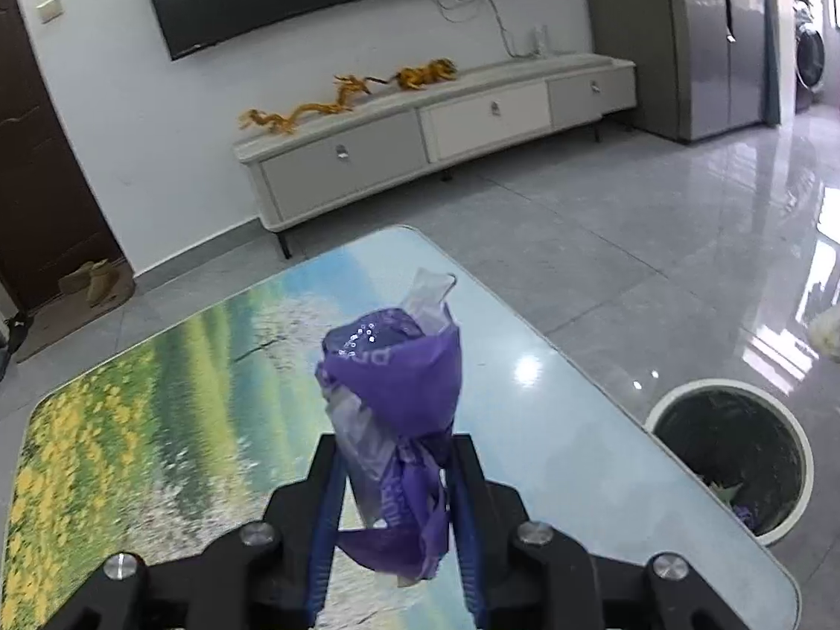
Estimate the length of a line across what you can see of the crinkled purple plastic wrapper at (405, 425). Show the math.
Physical size ≈ 2.8 cm
Endpoints: (333, 425), (451, 425)
Size in pixels = 451 − 333 = 118 px
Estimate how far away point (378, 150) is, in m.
1.549
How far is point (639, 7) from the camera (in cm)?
150.4
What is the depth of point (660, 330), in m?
0.957
